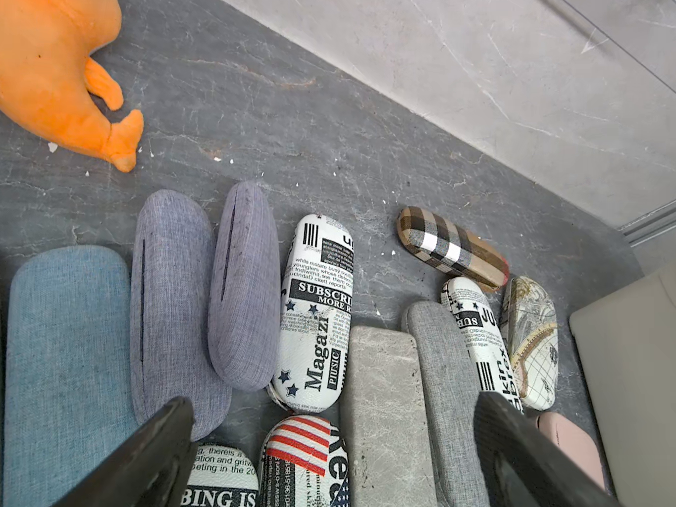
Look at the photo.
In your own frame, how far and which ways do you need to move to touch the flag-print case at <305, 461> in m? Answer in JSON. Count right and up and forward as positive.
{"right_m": -0.020, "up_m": -0.130, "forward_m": 0.065}
